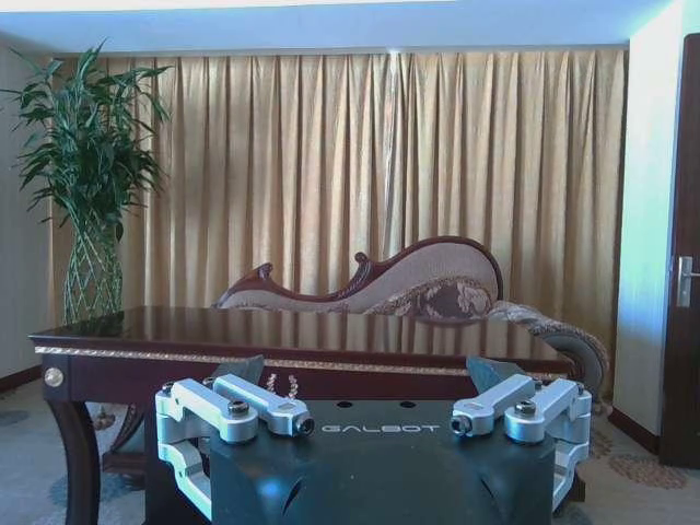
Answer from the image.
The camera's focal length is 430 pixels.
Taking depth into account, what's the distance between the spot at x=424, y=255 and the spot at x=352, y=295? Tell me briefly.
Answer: Best guess: 48 centimetres.
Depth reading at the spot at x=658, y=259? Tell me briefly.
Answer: It's roughly 215 centimetres from the lens.
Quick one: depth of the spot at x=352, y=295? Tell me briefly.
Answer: 253 centimetres.
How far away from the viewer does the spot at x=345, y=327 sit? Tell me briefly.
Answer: It's 115 centimetres away.
